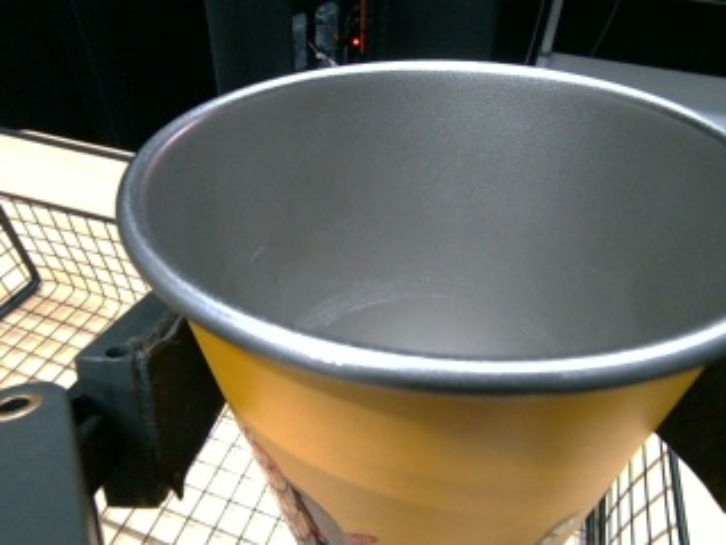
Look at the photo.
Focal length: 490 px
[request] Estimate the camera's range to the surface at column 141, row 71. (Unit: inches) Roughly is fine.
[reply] Somewhere near 56 in.
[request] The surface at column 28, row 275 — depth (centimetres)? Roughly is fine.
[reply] It's roughly 35 cm from the lens.
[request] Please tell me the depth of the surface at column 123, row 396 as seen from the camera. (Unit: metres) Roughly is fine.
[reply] About 0.06 m.
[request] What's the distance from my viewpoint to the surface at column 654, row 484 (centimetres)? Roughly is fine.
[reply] About 23 cm from the camera.
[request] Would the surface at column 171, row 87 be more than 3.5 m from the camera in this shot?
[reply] Nope
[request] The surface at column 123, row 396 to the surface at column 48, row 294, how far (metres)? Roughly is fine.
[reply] approx 0.33 m
